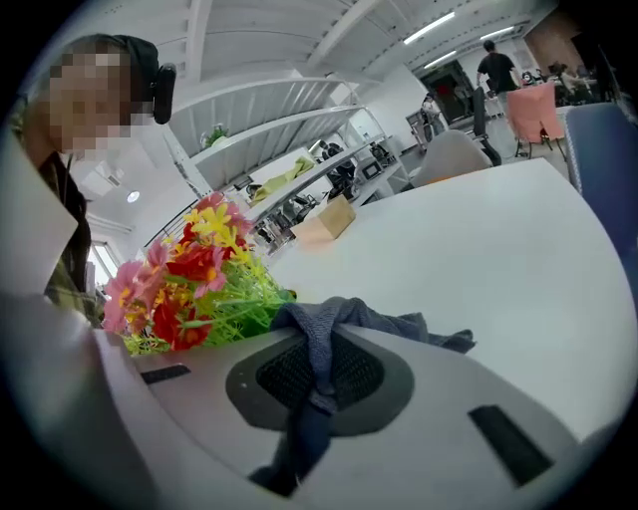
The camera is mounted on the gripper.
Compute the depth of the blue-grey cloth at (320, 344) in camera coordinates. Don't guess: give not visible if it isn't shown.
Around 8.8 cm.
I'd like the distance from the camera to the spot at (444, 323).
Around 10.7 cm.
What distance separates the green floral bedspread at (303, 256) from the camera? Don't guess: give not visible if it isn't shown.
not visible
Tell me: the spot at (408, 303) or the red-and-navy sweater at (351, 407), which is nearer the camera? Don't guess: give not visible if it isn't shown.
not visible
